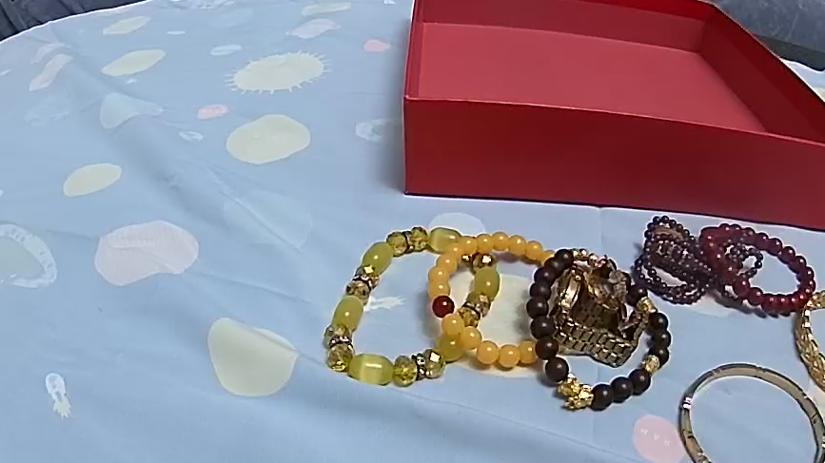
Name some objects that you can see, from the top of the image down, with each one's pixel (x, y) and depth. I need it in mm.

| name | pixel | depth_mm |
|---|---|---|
| dark red bead bracelet | [733, 252] | 210 |
| dark brown bead bracelet | [543, 331] | 190 |
| orange bead bracelet | [460, 337] | 191 |

